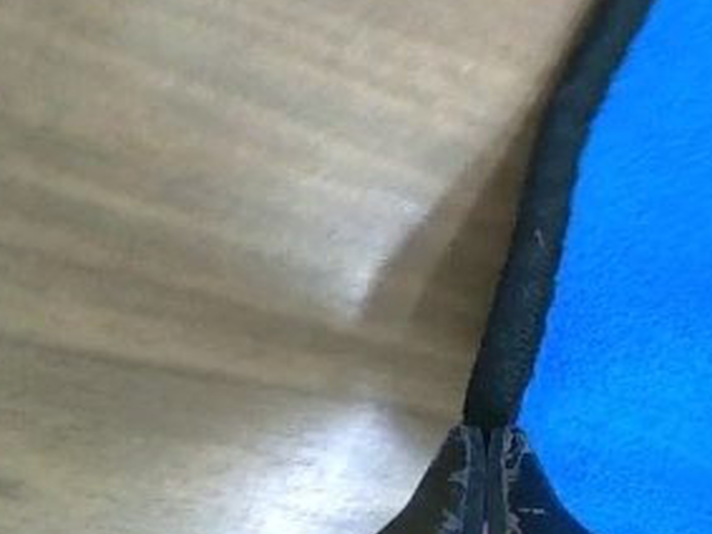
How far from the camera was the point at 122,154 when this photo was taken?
14.6 cm

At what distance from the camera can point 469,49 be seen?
160 millimetres

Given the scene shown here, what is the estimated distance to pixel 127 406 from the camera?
153 millimetres

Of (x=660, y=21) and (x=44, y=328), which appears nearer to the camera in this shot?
(x=44, y=328)

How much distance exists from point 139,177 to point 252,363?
0.109ft

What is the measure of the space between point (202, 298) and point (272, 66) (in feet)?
0.119

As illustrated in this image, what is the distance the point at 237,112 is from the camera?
15.0 centimetres

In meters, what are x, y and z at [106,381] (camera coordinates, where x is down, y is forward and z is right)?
(0.017, 0.151, -0.036)

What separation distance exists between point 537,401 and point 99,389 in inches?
2.82

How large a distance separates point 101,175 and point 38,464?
0.143ft

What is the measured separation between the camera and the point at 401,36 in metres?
0.156

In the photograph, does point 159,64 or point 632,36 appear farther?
point 632,36

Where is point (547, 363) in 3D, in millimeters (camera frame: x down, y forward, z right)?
(16, 168, 33)

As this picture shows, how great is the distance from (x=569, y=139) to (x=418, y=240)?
3.1cm

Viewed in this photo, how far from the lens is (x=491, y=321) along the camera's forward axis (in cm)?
16.6

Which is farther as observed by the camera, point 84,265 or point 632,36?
point 632,36

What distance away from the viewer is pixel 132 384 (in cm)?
15.3

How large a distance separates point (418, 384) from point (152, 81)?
0.065m

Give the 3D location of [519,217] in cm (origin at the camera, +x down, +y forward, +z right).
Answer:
(-0.9, 16.7, 2.8)

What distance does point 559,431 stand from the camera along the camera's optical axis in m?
0.171

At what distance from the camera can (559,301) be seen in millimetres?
167
